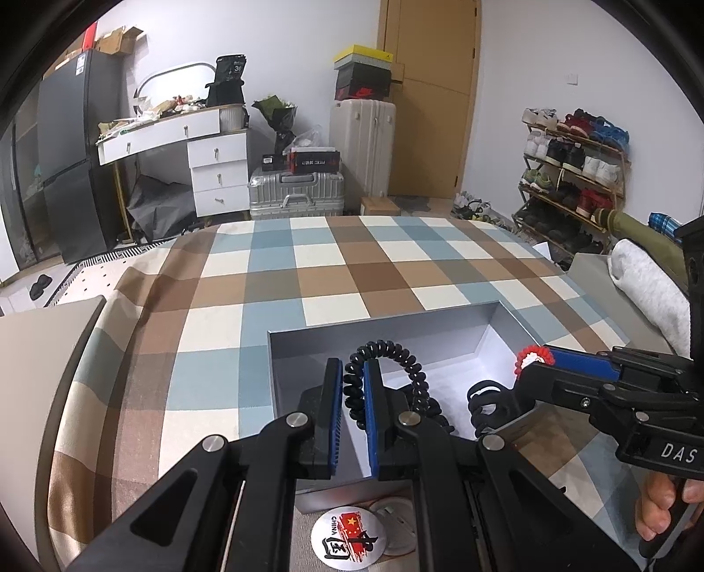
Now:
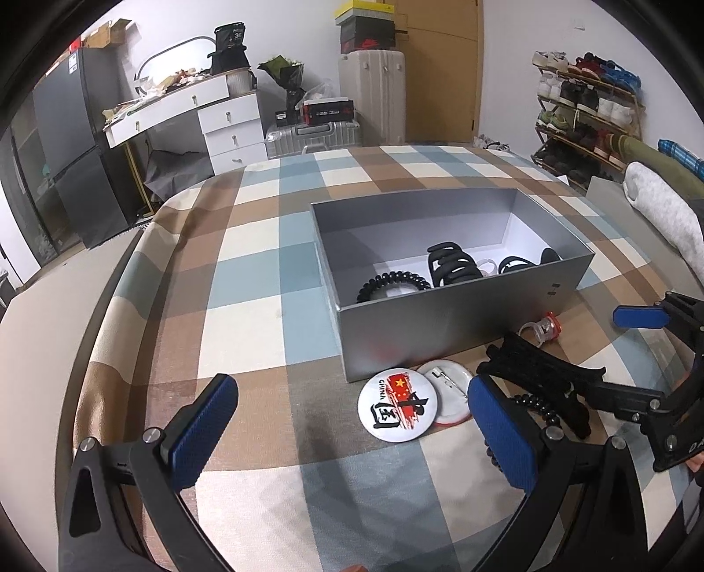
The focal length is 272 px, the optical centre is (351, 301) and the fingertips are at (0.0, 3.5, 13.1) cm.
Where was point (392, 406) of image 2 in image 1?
[343, 541]
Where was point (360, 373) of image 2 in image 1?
[313, 508]
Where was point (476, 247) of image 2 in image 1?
[448, 359]
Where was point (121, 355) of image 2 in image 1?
[84, 447]
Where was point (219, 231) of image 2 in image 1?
[182, 310]
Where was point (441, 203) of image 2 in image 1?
[416, 325]
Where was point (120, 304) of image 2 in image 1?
[81, 391]
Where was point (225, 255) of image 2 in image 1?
[185, 346]
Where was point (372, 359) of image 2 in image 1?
[326, 497]
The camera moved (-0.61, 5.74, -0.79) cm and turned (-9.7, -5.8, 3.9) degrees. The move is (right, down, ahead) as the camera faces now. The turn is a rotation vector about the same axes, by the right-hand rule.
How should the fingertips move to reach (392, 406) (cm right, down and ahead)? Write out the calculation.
In image 1: (343, 541)
Lens distortion: too large to triangulate
Depth: about 13.3 cm
Right of the camera: about 2.1 cm
Down from the camera: about 5.5 cm
Offset = (right, down, depth) - fingertips = (2.1, 5.5, 13.3) - (0.0, 3.5, 13.1) = (2.1, 2.0, 0.2) cm
Would closing now pinch that exact spot? no
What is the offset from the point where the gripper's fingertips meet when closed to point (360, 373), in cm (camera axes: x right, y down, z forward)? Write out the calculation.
In image 1: (313, 508)
Lens distortion: too large to triangulate
Depth: about 14.6 cm
Right of the camera = (x - centre x) * depth / focal length = (360 - 351) * 14.6 / 272 = 0.5 cm
Down from the camera = (y - centre y) * depth / focal length = (373 - 301) * 14.6 / 272 = 3.9 cm
Offset = (right, down, depth) - fingertips = (0.5, 3.9, 14.6) - (0.0, 3.5, 13.1) = (0.5, 0.4, 1.5) cm
Would closing now pinch that exact spot? maybe
